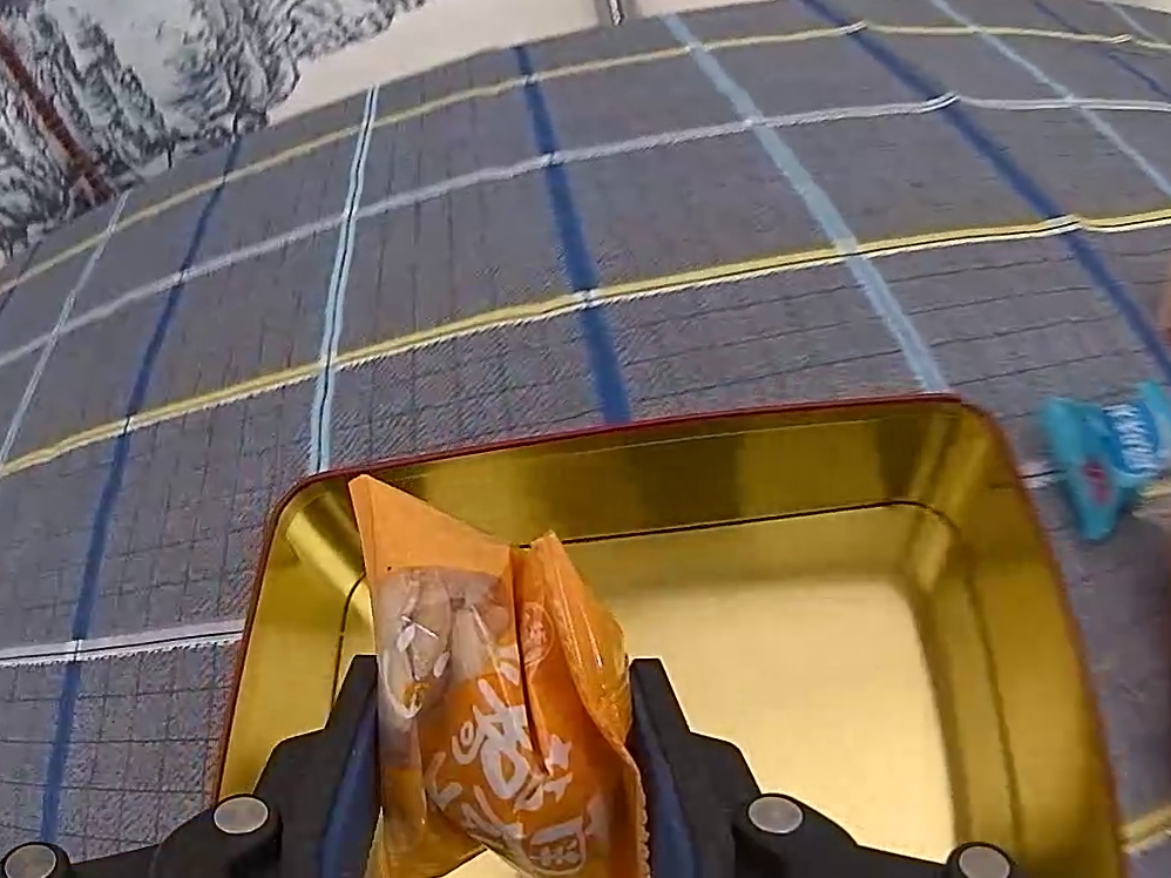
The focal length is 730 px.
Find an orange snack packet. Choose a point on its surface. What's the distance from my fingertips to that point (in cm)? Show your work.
Where the fingertips would meet: at (505, 683), depth ≈ 13.1 cm
Orange snack packet: at (507, 715), depth ≈ 9.6 cm
Forward = object depth - fingertip depth = 9.6 - 13.1 = -3.5 cm
Right of the fingertips ≈ 0.0 cm
Down from the fingertips ≈ -0.5 cm
Straight-line distance = √(forward² + right² + down²) = √((-3.5)² + 0.0² + (-0.5)²) = 3.5 cm
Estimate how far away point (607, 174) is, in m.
0.305
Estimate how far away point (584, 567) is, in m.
0.198
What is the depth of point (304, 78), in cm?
52.9
